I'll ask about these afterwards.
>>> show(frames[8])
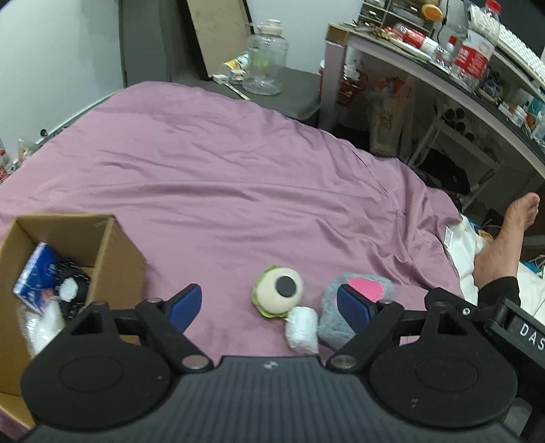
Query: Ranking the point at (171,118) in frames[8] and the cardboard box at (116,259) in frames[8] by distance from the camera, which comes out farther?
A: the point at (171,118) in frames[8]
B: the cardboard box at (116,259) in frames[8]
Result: A: the point at (171,118) in frames[8]
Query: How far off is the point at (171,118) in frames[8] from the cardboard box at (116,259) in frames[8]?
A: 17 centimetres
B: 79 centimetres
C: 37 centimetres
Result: C: 37 centimetres
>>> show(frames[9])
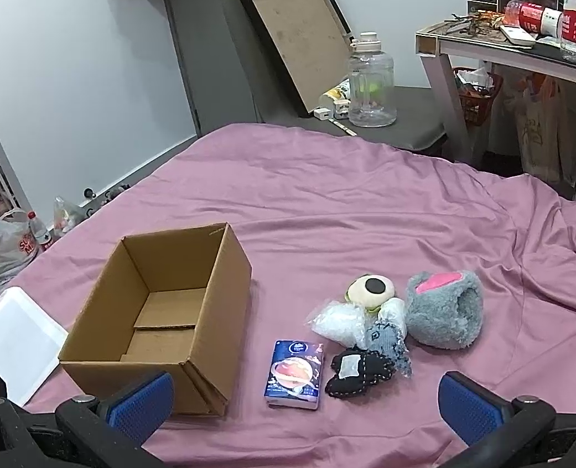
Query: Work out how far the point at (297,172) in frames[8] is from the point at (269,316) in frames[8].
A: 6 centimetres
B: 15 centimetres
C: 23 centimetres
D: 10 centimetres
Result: C: 23 centimetres
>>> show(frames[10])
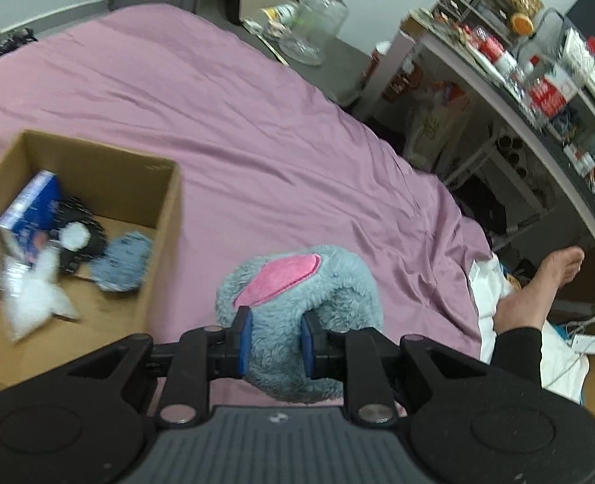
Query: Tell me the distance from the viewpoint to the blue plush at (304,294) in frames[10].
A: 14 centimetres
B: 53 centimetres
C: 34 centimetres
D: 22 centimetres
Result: A: 14 centimetres
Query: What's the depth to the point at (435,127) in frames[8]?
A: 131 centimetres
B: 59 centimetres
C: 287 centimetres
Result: B: 59 centimetres
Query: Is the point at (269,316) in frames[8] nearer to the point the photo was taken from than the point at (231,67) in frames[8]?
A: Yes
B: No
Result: A: Yes
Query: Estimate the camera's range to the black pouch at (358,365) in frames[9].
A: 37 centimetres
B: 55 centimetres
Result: A: 37 centimetres
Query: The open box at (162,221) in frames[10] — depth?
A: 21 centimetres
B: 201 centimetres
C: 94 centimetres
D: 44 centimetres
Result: A: 21 centimetres
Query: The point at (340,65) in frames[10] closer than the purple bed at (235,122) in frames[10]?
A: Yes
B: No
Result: B: No
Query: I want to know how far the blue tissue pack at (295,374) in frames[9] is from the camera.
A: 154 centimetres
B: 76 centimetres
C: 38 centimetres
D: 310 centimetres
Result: C: 38 centimetres
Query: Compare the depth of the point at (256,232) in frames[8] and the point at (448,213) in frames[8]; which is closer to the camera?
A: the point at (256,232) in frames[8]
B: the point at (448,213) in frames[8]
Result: A: the point at (256,232) in frames[8]
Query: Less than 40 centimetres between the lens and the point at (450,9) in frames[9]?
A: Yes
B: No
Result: B: No
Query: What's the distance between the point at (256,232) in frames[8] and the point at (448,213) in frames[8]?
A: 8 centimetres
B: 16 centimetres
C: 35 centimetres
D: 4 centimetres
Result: C: 35 centimetres
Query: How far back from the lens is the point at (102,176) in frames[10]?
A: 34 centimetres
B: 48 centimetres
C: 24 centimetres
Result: C: 24 centimetres
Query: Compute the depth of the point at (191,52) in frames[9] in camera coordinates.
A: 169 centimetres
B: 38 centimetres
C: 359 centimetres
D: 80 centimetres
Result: A: 169 centimetres
